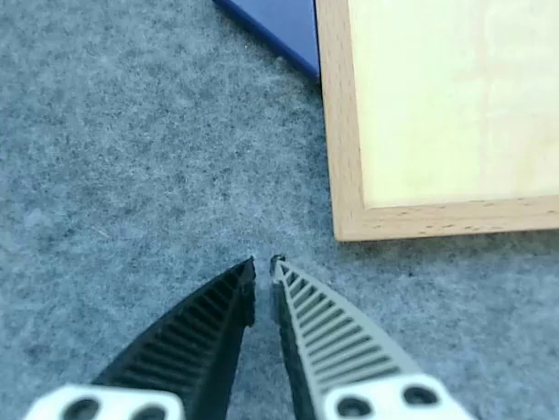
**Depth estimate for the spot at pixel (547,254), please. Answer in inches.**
4.9 in

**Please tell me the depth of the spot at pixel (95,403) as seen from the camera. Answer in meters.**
0.072 m

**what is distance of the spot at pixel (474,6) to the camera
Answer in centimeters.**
13.0 cm

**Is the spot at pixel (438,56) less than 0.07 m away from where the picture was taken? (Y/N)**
N

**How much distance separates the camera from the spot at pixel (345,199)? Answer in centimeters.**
12.2 cm

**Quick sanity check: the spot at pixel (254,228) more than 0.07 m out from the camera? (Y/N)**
Y

